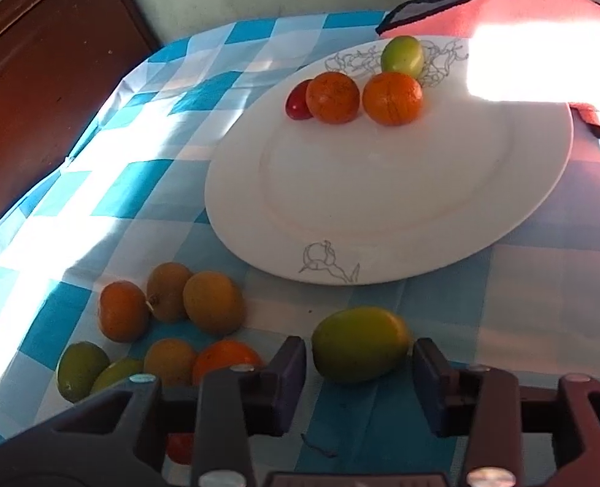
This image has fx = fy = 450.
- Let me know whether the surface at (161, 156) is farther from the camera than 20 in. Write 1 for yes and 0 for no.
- 0
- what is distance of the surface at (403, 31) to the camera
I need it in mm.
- About 314 mm
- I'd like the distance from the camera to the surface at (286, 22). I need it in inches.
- About 16.2 in
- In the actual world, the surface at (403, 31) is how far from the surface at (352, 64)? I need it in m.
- About 0.056 m
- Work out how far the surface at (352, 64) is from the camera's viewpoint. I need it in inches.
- About 11.8 in
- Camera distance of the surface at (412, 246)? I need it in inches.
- About 7.3 in
